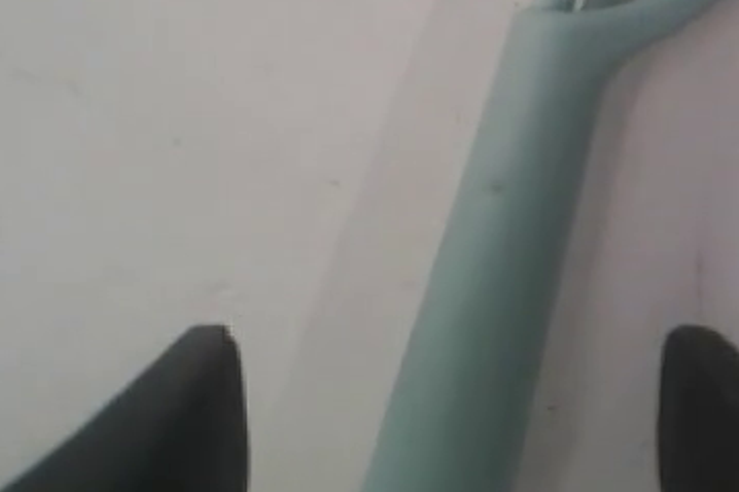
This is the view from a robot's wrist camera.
I need to center on the pale teal peeler seen at (511, 248). Shift left or right? -> Right.
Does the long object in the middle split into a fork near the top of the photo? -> Yes, it does.
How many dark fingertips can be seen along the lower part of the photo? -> There are two dark fingertips.
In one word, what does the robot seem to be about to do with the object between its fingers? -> Grasping
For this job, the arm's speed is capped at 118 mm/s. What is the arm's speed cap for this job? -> 118 mm/s
